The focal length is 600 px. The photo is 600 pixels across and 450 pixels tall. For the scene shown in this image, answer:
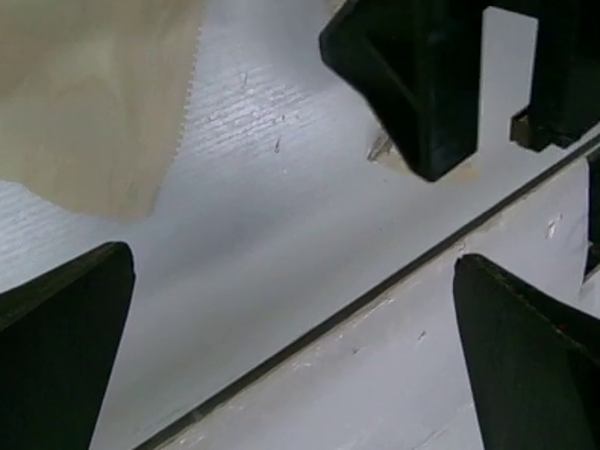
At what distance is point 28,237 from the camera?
0.225 metres

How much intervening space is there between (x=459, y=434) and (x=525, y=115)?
1.155ft

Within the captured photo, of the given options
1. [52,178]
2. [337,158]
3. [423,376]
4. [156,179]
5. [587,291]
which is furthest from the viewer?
[587,291]

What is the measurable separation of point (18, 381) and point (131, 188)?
150mm

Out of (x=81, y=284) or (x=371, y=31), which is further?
(x=371, y=31)

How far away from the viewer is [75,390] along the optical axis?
0.120 metres

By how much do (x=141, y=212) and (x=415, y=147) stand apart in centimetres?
12.5

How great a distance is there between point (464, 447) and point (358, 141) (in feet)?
0.943

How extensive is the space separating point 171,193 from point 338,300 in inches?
4.82

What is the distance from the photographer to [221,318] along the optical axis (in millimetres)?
290

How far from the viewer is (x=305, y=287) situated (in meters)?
0.314

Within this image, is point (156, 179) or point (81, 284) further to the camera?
point (156, 179)

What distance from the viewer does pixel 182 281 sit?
0.270m

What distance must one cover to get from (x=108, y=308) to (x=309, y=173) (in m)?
0.163

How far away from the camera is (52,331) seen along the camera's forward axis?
0.358ft

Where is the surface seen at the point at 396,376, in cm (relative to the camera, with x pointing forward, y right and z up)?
(37.6, 6.0, -9.4)

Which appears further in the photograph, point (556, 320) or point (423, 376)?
point (423, 376)

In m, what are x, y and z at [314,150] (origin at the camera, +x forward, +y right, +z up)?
(0.285, 0.007, 0.036)

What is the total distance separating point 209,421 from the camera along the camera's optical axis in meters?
0.304

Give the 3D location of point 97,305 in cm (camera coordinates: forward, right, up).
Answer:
(13.2, -4.4, -1.7)

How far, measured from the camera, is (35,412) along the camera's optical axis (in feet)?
0.341

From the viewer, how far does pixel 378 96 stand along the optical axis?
19.5 cm

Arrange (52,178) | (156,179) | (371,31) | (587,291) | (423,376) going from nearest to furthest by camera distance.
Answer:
1. (371,31)
2. (52,178)
3. (156,179)
4. (423,376)
5. (587,291)
